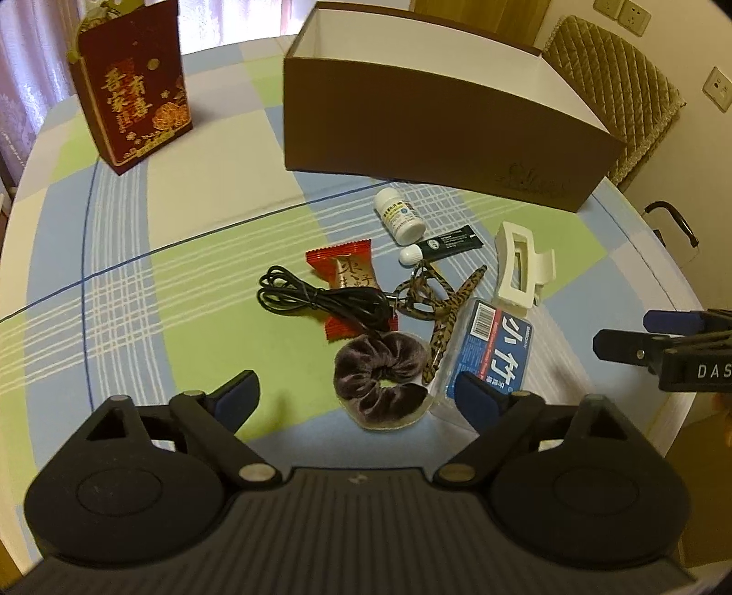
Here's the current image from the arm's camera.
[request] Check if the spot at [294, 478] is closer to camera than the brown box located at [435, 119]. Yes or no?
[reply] Yes.
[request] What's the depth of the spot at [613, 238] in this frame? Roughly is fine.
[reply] ~34 centimetres.
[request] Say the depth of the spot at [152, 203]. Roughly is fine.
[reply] ~27 centimetres.
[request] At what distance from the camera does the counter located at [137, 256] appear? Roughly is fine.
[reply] ~24 centimetres.
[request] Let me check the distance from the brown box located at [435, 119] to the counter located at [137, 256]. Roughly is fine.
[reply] ~28 centimetres.
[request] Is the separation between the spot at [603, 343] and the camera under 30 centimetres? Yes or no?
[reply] Yes.
